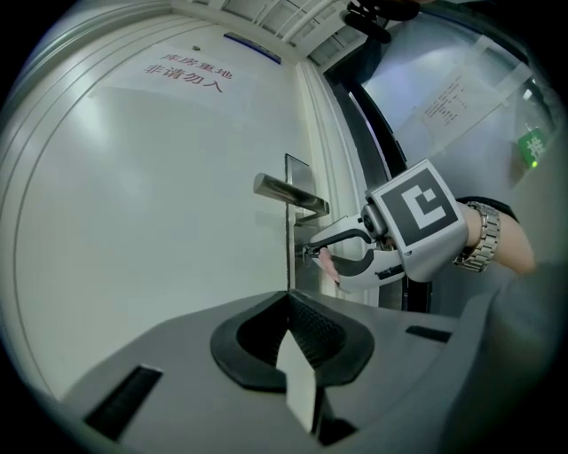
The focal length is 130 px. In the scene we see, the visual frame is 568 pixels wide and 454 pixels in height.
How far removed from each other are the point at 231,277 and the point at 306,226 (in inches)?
5.94

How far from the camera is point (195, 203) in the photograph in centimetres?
14.5

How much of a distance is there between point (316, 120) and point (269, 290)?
17.61 inches

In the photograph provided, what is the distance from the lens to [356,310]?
0.214 ft

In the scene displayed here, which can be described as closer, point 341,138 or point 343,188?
point 343,188

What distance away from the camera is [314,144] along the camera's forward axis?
31.5 cm

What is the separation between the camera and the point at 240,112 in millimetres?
207

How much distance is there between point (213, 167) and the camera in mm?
165

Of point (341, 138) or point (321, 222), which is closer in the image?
point (321, 222)

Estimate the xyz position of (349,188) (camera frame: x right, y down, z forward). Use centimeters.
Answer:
(16.0, -9.6, 31.1)

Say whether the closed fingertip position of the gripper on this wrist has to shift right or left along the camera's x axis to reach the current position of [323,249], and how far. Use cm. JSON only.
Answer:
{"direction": "right", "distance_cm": 4.9}

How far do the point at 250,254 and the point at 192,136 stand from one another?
193mm

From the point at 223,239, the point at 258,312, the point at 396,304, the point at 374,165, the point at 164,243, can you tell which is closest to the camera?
the point at 258,312

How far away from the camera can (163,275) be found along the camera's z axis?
0.109 m

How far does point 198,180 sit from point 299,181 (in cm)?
18.1

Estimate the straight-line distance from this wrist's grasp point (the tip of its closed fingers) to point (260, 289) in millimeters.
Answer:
85

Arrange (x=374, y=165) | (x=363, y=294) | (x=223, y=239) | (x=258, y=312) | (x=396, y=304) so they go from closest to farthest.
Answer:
(x=258, y=312)
(x=223, y=239)
(x=363, y=294)
(x=396, y=304)
(x=374, y=165)

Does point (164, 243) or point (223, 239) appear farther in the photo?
point (223, 239)

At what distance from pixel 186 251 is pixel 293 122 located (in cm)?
37.1

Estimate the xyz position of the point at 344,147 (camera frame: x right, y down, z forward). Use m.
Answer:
(0.179, -0.238, 0.351)

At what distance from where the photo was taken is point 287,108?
0.302 m

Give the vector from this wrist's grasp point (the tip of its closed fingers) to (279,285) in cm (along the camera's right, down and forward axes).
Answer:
(-1.7, 3.7, 8.3)

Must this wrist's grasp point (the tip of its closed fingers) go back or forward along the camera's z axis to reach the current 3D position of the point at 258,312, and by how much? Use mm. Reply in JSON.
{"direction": "back", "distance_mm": 40}

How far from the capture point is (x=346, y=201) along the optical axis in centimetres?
29.6

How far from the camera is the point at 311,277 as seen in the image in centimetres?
22.8

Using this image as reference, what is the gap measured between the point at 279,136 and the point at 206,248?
0.259 m

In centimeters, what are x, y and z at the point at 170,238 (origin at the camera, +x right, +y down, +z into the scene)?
(-12.6, 1.3, 12.1)
